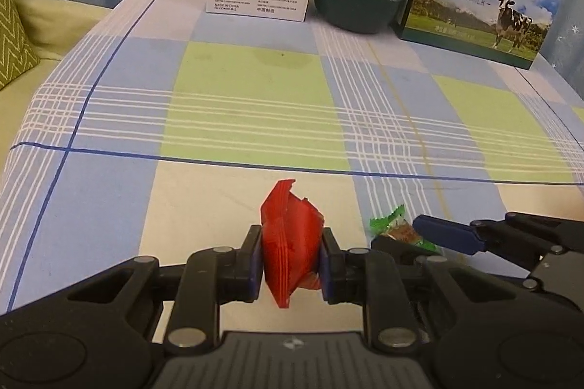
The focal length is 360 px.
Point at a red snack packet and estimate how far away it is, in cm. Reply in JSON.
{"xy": [292, 224], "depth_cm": 12.7}
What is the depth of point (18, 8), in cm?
77.4
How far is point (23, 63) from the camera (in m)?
0.767
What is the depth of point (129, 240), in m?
0.203
